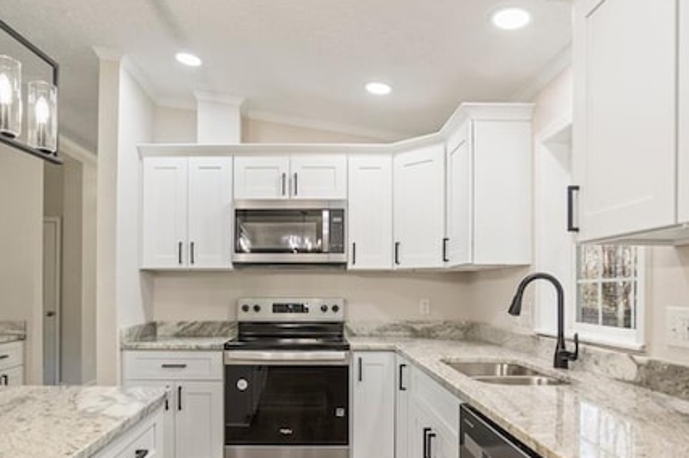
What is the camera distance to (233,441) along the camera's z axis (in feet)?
8.60

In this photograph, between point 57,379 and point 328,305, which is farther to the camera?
point 57,379

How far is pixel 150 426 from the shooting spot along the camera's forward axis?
1.34 m

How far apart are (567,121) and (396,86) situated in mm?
1053

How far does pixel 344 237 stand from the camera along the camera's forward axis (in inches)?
120

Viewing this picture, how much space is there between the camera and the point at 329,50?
255 centimetres

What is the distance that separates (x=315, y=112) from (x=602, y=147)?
7.83ft

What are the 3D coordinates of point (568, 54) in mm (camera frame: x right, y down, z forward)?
(1092, -846, 2315)

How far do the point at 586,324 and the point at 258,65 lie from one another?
2.36 meters

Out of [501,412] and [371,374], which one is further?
[371,374]

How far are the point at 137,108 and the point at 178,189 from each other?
63cm

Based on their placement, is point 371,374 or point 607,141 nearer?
point 607,141

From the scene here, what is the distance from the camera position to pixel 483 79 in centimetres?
273

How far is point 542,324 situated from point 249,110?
2.60m

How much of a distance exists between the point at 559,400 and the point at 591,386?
302mm

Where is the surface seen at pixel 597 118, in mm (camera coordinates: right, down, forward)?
(745, -318, 1382)

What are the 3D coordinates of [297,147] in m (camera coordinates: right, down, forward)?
(-0.35, -0.56, 3.14)

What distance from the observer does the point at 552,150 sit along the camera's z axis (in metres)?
2.53

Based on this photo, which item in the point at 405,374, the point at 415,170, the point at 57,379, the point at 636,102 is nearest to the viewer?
the point at 636,102

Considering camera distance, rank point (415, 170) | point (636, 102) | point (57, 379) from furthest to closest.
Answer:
point (57, 379) → point (415, 170) → point (636, 102)

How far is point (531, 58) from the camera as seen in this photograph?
2.45 meters

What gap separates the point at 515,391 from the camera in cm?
153

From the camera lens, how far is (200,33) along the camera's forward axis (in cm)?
247
